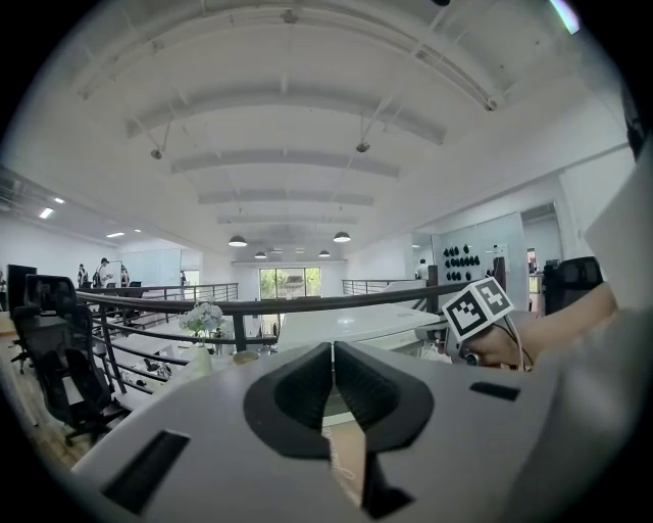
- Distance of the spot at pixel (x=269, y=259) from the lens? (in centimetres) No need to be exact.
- 627 centimetres
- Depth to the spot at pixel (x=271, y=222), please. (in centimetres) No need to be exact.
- 491 centimetres
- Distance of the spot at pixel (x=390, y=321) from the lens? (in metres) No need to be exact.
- 0.38 metres
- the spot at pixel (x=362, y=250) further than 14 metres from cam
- nope
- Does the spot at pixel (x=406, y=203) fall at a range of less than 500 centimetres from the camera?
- yep
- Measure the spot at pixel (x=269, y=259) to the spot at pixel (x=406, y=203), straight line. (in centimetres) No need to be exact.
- 541 centimetres
